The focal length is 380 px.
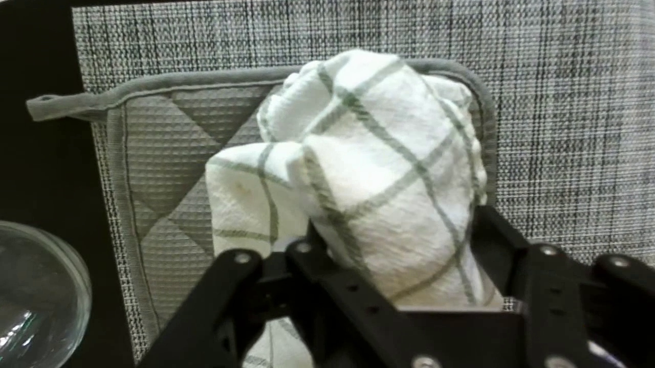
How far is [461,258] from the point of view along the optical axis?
0.144m

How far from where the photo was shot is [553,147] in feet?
0.678

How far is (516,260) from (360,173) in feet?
0.203

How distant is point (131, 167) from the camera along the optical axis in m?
0.205

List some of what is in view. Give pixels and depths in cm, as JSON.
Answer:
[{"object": "grey pot holder", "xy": [158, 137], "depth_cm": 20.1}, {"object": "checked cloth", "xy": [389, 179], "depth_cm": 13.5}, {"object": "woven placemat", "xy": [568, 133], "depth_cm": 20.5}]

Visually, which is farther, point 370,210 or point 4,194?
point 4,194

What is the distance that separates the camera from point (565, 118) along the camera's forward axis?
203mm

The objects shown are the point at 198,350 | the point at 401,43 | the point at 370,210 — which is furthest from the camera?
the point at 401,43

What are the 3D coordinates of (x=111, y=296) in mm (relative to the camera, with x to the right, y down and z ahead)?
(-133, 68, 230)

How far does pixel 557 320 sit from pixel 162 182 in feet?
0.624

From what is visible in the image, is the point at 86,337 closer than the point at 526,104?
No

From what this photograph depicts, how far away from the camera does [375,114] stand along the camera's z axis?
141 mm

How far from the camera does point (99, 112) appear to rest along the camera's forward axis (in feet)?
0.656

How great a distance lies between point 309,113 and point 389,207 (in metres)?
0.058

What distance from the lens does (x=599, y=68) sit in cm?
19.7

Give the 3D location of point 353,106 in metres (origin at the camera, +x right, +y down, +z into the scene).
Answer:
(0.009, -0.030, 0.140)

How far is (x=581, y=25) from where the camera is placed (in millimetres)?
192

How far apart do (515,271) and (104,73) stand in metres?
0.217
